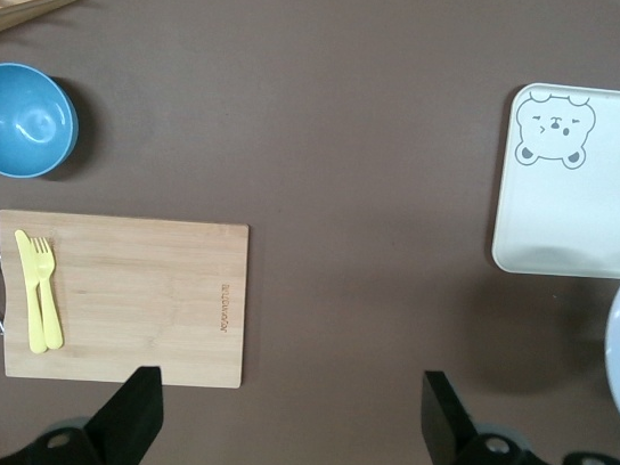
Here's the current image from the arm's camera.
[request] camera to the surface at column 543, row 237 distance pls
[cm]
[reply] 62.9 centimetres
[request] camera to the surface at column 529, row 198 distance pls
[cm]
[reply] 62.0 centimetres
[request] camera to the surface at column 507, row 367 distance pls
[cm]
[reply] 66.3 centimetres
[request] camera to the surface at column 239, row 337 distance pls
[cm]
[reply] 62.8 centimetres
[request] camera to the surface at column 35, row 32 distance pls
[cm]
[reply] 56.5 centimetres
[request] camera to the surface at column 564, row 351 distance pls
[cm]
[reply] 66.2 centimetres
